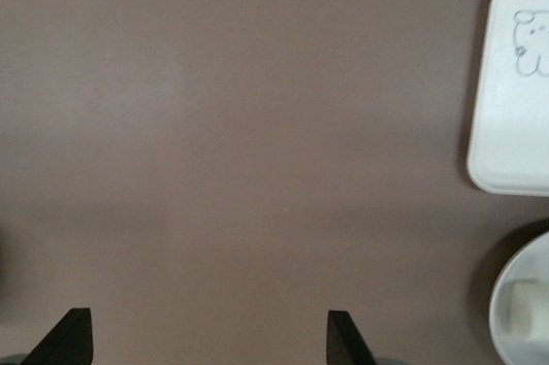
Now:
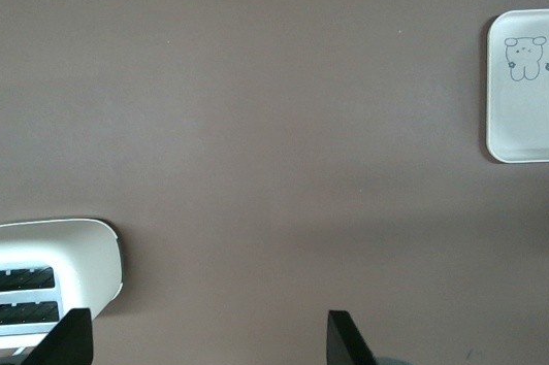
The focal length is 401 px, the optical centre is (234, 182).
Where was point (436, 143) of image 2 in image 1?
[395, 155]
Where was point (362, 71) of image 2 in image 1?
[302, 45]
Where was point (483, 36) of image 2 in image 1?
[483, 4]
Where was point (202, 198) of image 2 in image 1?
[83, 198]
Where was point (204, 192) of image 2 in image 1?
[86, 190]
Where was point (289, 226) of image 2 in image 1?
[190, 244]
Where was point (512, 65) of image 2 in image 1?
[521, 52]
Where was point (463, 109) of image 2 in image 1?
[441, 110]
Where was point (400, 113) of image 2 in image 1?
[350, 109]
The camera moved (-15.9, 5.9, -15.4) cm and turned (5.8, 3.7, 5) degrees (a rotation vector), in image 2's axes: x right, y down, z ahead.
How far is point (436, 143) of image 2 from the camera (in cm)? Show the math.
In image 1: (395, 155)
Lens distortion: small
Without the rotation = (395, 155) rotated by (-5.8, -3.7, -5) degrees = (364, 183)
Disparity in x = 364 − 436 = -72 px
Pixels from centre = 364 − 234 = 130 px
Depth = (focal length × move right − pixels from centre × move ahead) / disparity = (401 × (-15.9) − 130 × (-15.4)) / (-72) = (-6375.9 − (-2002)) / (-72) = -4373.9 / (-72) = 60.7 cm
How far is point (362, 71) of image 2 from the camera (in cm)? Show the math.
In image 1: (302, 45)
Lens distortion: small
Without the rotation = (302, 45) rotated by (-5.8, -3.7, -5) degrees = (264, 86)
Disparity in x = 264 − 362 = -98 px
Pixels from centre = 264 − 234 = 30 px
Depth = (focal length × move right − pixels from centre × move ahead) / disparity = (401 × (-15.9) − 30 × (-15.4)) / (-98) = (-6375.9 − (-462)) / (-98) = -5913.9 / (-98) = 60.3 cm
